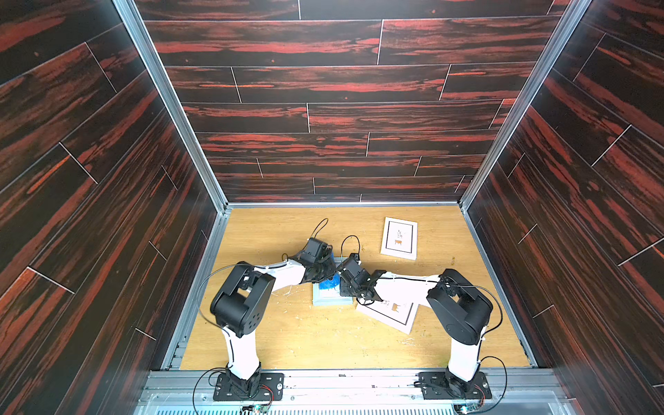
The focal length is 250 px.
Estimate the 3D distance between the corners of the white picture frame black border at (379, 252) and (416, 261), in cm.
14.9
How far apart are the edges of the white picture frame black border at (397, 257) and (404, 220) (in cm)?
18.3
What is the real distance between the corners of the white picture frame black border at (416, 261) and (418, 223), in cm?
19.1
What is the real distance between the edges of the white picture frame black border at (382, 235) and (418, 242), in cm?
15.4
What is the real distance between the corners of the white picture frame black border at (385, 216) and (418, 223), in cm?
14.5
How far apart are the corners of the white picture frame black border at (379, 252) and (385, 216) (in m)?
0.194
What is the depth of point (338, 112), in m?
0.894
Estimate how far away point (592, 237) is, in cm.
64.5
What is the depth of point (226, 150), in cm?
101.8
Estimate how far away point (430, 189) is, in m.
1.198
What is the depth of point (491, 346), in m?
0.832
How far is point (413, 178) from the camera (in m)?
1.141
